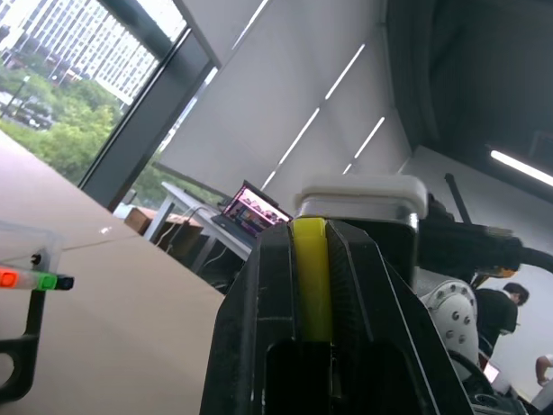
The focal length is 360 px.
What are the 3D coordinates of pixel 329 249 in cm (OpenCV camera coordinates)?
(1.2, 1.0, 8.4)

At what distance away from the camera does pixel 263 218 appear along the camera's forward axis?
127.5 cm

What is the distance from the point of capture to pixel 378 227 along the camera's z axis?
133 millimetres

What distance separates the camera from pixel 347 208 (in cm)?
14.1

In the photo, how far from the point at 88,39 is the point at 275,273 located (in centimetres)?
207.0

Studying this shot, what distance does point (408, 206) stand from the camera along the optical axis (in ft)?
0.462

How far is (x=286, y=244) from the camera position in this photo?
0.077 m

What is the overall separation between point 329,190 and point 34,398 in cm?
22.3

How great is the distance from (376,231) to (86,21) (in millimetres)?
2048

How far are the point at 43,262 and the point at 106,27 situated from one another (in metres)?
1.926

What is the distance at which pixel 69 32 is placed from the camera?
167.6 centimetres

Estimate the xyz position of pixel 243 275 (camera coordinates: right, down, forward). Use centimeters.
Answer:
(-0.7, 1.4, 7.1)

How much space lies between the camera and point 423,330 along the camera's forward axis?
61 mm

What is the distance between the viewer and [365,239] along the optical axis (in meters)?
0.079

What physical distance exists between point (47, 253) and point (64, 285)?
2.5 centimetres

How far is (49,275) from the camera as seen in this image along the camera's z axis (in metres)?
0.203

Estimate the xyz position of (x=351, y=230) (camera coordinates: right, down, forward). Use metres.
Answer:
(0.018, 0.006, 0.086)
